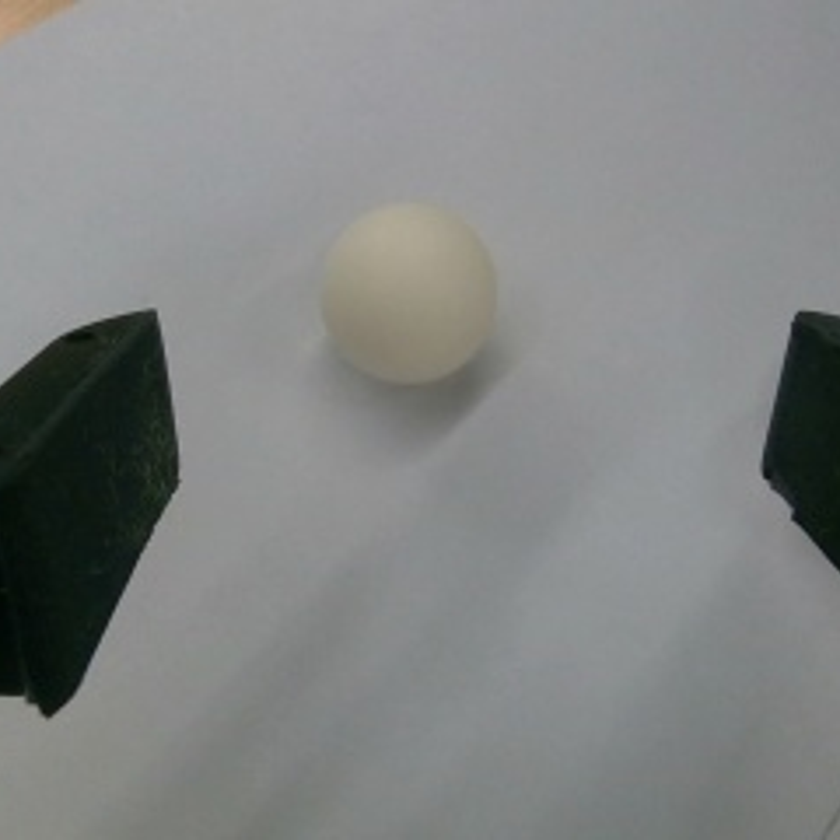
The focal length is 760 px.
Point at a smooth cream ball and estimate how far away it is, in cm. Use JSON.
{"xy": [411, 271], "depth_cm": 15.8}
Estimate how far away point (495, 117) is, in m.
0.23
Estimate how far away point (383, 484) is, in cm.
17.2
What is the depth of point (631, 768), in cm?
14.6
